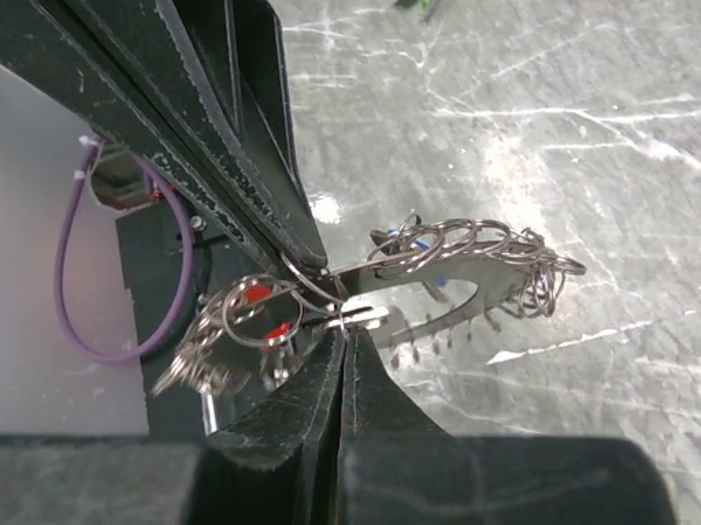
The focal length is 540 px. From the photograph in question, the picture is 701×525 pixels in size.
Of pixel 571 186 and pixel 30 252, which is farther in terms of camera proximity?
pixel 30 252

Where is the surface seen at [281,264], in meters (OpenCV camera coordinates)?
(-0.017, 0.001, 0.134)

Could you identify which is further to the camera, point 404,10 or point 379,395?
point 404,10

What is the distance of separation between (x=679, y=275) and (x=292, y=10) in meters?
0.384

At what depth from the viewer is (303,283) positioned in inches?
5.60

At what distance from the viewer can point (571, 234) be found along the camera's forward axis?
0.374 meters

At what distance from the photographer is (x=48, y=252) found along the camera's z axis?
1.583 feet

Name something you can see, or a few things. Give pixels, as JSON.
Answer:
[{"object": "purple cable", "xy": [60, 285]}]

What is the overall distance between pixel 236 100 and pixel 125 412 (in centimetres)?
36.7

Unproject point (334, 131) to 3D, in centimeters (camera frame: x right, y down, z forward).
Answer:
(-1.3, -10.7, 44.4)

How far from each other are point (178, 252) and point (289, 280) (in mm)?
325

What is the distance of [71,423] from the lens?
1.419 ft

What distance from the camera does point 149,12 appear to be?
0.339ft

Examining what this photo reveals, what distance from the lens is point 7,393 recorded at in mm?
456

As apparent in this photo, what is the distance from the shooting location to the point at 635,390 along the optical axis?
33.8 centimetres

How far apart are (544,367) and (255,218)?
28.8 centimetres

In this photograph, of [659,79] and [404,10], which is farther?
[404,10]

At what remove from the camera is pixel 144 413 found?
16.48 inches
